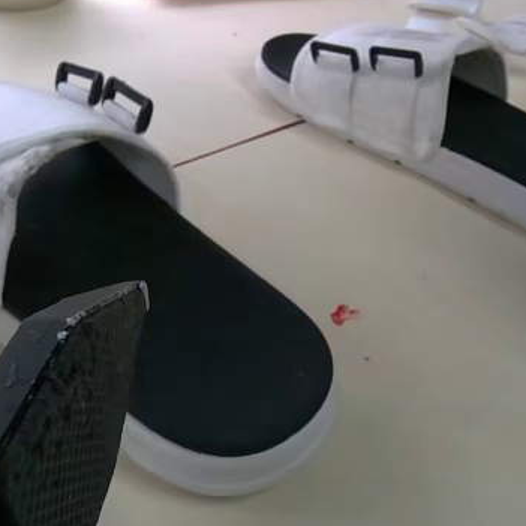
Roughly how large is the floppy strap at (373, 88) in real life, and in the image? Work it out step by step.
Physical size ≈ 7.0 cm
Edge pixels: (353, 138), (398, 28)
Size in pixels = √((398 − 353)² + (138 − 28)²) = 119 px
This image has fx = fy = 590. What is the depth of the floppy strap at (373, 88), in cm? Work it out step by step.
Depth = focal length × physical size / size in pixels = 590 × 7.0 / 119 = 34.7 cm
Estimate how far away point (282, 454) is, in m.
0.18
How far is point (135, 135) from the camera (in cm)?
22.6
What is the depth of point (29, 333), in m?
0.07
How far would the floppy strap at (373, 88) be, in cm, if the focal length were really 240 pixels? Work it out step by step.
Depth = focal length × physical size / size in pixels = 240 × 7.0 / 119 = 14.1 cm
